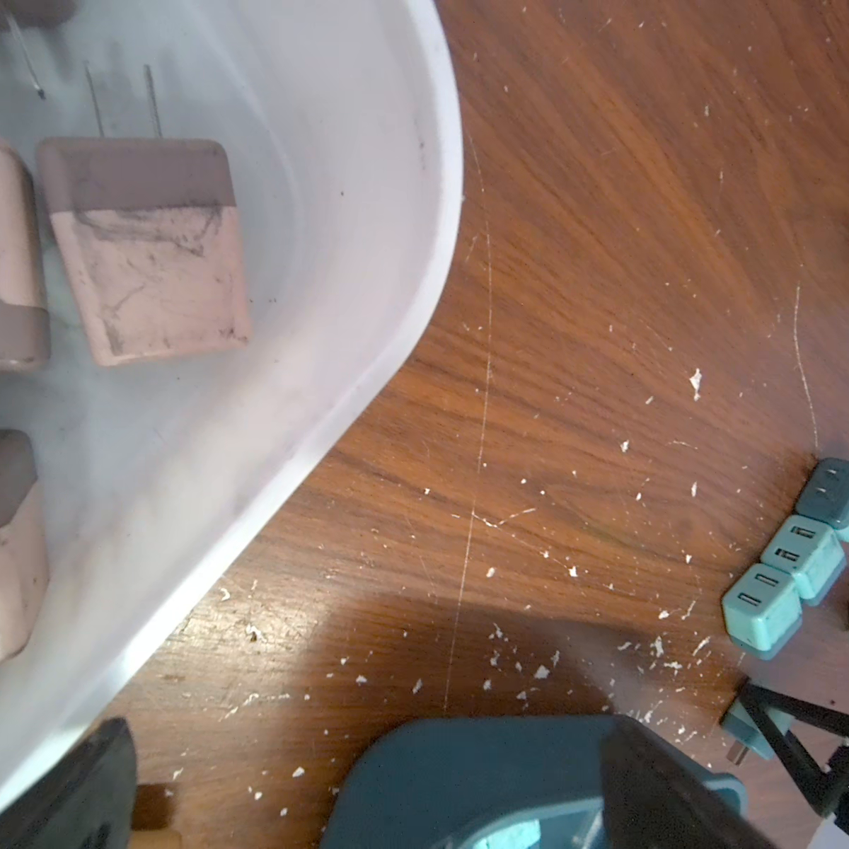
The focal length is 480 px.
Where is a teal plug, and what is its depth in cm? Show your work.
Pixel: (802, 550)
Edge pixels: (792, 577), (829, 526)
Size in pixels = √((829 - 792)² + (577 - 526)²) = 63 px
Actual size ≈ 3.9 cm
Depth = focal length × actual size / size in pixels = 480 × 3.9 / 63 = 29.7 cm
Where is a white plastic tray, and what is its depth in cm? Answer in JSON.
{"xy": [175, 449], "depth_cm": 14.5}
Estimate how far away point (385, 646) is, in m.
0.212
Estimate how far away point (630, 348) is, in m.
0.225
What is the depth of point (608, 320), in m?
0.215
